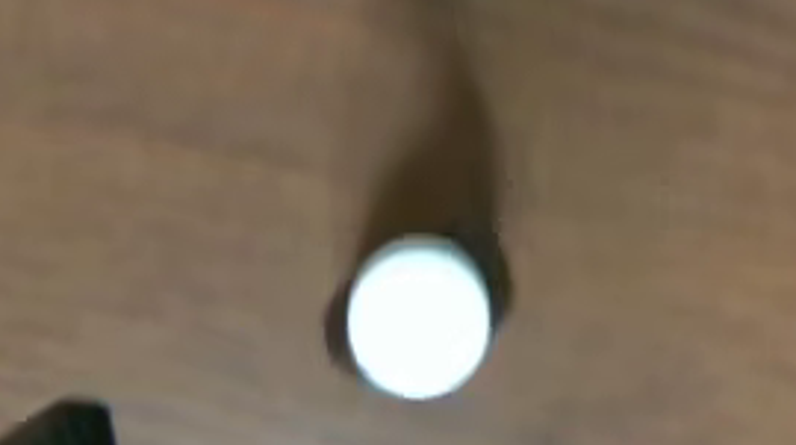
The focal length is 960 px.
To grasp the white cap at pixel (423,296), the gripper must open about 3 cm.
